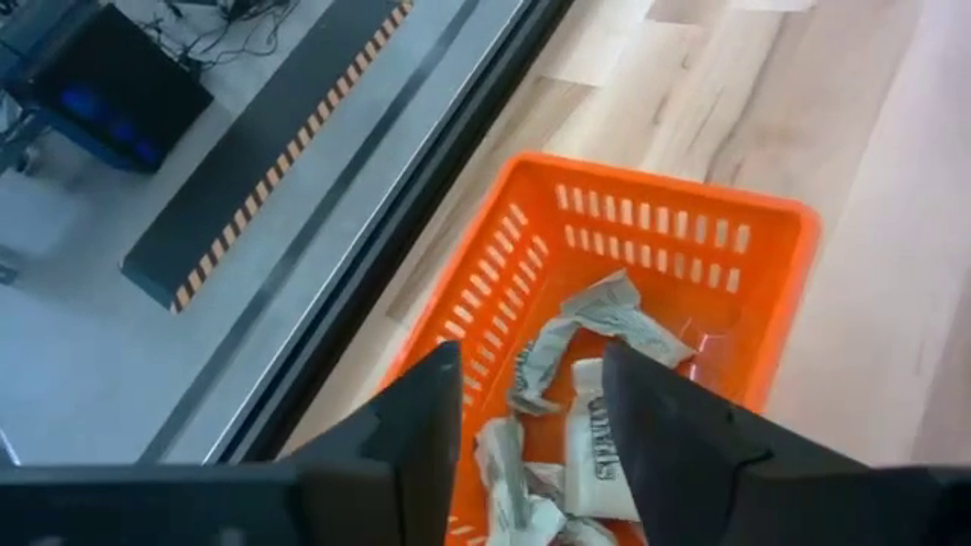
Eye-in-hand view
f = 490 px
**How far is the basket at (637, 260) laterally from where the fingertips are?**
Right by 2.1 inches.

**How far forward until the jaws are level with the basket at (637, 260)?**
4.1 inches.

